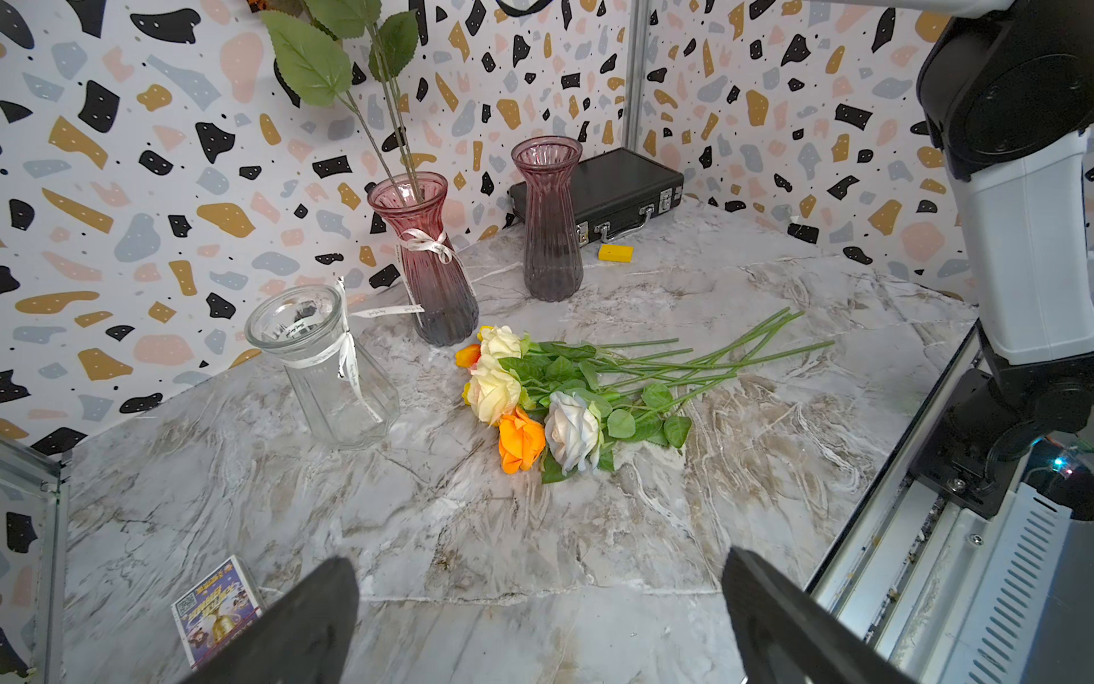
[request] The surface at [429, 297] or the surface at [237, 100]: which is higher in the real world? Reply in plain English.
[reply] The surface at [237, 100] is higher.
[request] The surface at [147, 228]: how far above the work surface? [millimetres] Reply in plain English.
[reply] Its height is 204 millimeters.
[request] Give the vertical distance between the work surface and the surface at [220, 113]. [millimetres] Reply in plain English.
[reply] It's 287 millimeters up.
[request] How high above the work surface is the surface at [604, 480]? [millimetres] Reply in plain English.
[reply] Its height is 0 millimeters.
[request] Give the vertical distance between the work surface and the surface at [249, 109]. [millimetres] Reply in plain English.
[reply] It's 283 millimeters up.
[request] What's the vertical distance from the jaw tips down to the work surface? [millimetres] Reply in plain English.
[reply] The tips are 312 millimeters up.
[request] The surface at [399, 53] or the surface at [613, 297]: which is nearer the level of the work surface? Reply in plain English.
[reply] It's the surface at [613, 297].
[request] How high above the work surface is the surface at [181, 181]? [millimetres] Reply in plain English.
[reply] It's 236 millimeters up.
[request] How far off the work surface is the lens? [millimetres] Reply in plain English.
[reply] The camera is at 416 millimeters.
